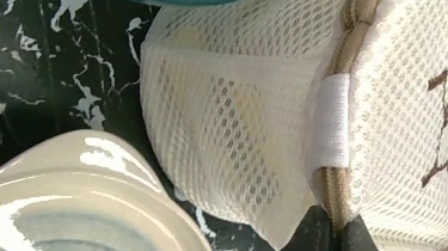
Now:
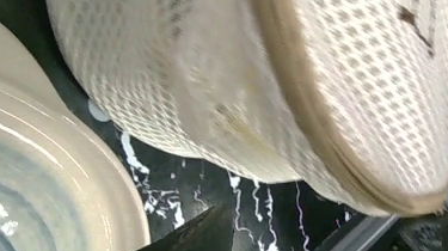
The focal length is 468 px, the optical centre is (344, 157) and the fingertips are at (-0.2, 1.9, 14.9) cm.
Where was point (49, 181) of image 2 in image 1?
[152, 249]
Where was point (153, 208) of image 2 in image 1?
out of view
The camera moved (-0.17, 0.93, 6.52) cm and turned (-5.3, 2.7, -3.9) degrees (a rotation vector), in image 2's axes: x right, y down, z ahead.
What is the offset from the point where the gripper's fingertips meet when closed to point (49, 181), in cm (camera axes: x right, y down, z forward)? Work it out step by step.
Match in image 1: (152, 249)
Lens distortion: small
Corrected for the turn = (152, 249) rotated by (5.3, -2.7, 3.9) degrees = (124, 192)
Shift in x = 124 - 49 = 75 px
Pixels from centre = 124 - 344 = -220 px
Depth = (focal length × move right - pixels from centre × move ahead) / shift = (468 × (-0.17) - (-220) × 6.52) / 75 = (-79.56 - (-1434.4)) / 75 = 1354.84 / 75 = 18.1 cm
Right of the camera ≈ -11.6 cm
Down from the camera ≈ 0.9 cm
From the fingertips = (right, down, depth) - fingertips = (-11.6, 0.9, 18.1) - (-0.2, 1.9, 14.9) = (-11.4, -1.0, 3.2) cm
Between the fingers? no
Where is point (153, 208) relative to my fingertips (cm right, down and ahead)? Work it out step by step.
Match in image 1: out of view, so can't triangulate
Depth ≈ 23.5 cm
Right of the camera = (x - centre x) × depth / focal length = (153 - 344) × 23.5 / 468 = -9.6 cm
Down from the camera = (y - centre y) × depth / focal length = (208 - 157) × 23.5 / 468 = 2.6 cm
From the fingertips = (right, down, depth) - fingertips = (-9.6, 2.6, 23.5) - (-0.2, 1.9, 14.9) = (-9.4, 0.7, 8.6) cm
Between the fingers? no
